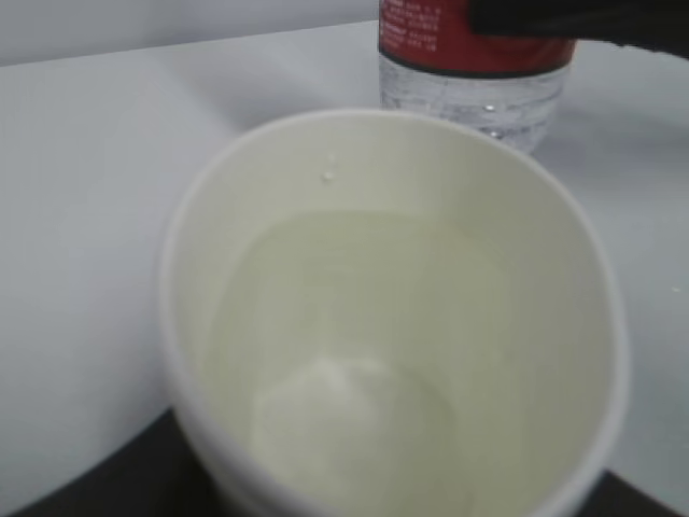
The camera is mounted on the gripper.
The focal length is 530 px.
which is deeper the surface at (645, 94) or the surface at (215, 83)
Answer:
the surface at (645, 94)
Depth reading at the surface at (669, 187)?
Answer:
around 10.4 in
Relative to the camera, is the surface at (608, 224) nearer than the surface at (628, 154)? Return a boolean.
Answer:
true
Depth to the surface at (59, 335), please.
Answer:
around 5.9 in
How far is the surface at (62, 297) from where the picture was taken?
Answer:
around 6.4 in
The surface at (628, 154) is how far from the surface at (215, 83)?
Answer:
around 9.2 in
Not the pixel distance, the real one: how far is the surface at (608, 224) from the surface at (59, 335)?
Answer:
around 8.4 in
